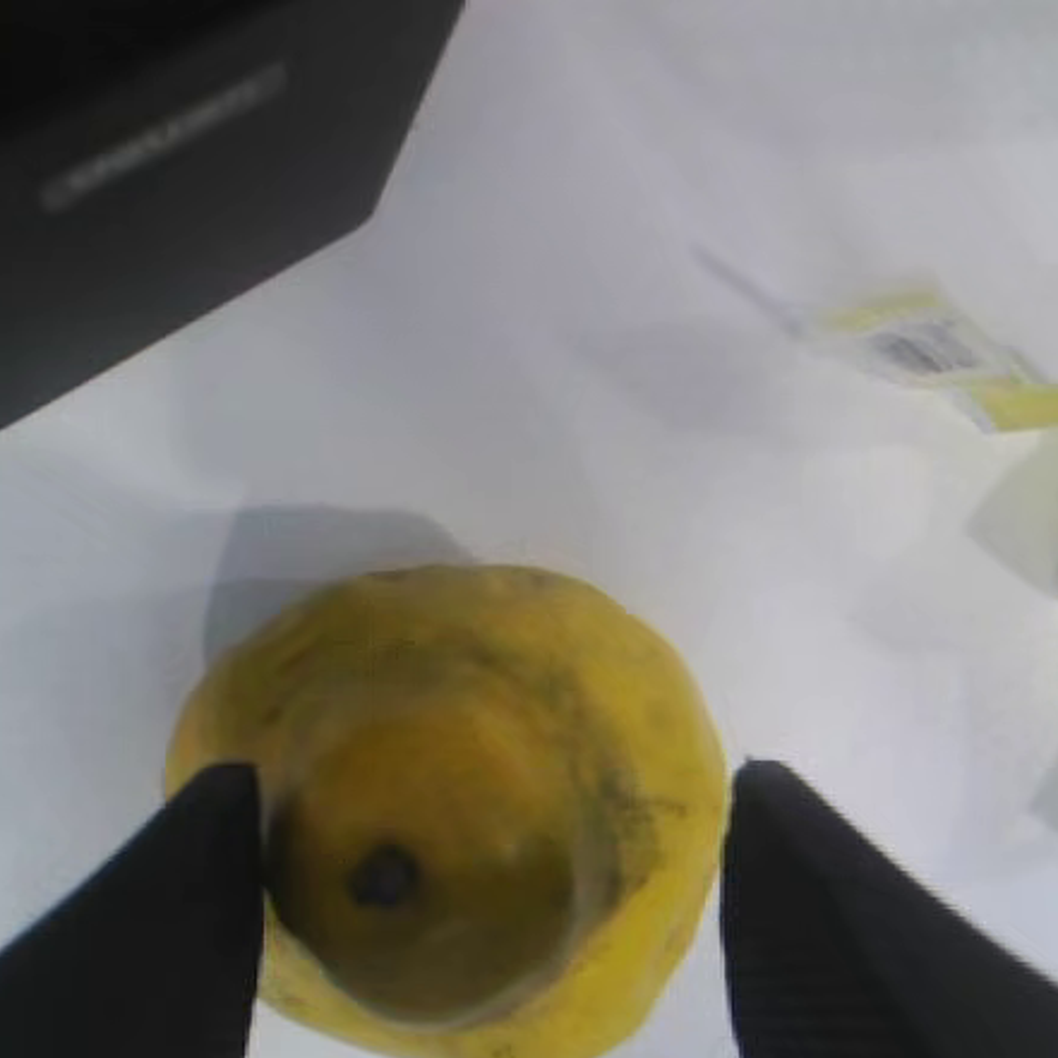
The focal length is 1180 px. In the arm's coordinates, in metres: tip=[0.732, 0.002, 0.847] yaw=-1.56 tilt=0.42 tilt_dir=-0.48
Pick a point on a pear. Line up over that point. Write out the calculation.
Pear: at (471, 910)
Where the gripper would land: (496, 846)
Gap right in the image ≈ -0.006 m
Gap up in the image ≈ -0.001 m
Image right, in the arm's axes = (cos(yaw), sin(yaw)) = (cos(-1.56), sin(-1.56)) = (0.011, -1.000)
Image up, in the arm's axes = (-sin(yaw), cos(yaw)) = (1.000, 0.011)
Move = gap right × image right + gap up × image up = -0.006 × (0.011, -1.000) + (-0.001) × (1.000, 0.011) = (-0.001, 0.006) m
Goal = tip + move = (0.732, 0.002) + (-0.001, 0.006) = (0.731, 0.008) m
Distance to move = √((-0.001)² + 0.006²) = 0.006 m
Lined up already (within 0.02 m)? 0.006 < 0.02, so yes
